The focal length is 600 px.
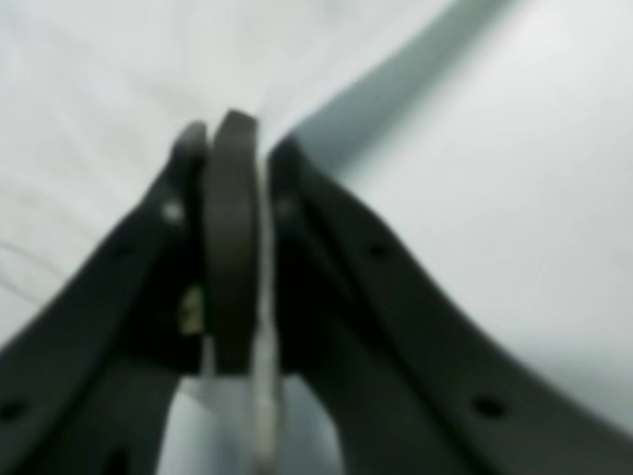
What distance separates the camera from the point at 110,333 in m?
0.070

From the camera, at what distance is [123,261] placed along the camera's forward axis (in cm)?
8.3

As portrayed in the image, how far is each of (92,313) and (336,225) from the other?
3.8 centimetres

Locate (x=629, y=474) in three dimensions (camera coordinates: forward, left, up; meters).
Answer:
(0.056, -0.026, -0.020)

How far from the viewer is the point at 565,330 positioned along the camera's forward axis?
14.1 cm

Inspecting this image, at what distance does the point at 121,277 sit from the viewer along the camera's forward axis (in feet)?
0.262

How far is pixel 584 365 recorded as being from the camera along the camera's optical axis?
5.49 inches

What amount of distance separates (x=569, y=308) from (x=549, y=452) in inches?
3.59

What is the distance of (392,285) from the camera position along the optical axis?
0.264ft

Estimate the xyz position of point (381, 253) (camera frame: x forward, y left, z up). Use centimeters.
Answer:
(8.8, -0.9, -0.2)

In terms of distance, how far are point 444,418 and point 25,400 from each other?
0.042 meters

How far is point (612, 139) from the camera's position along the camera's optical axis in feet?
0.459

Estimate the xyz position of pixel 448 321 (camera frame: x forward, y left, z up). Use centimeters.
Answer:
(7.5, -1.5, -1.0)

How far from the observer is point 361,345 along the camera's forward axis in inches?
3.08

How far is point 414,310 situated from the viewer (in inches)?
3.01
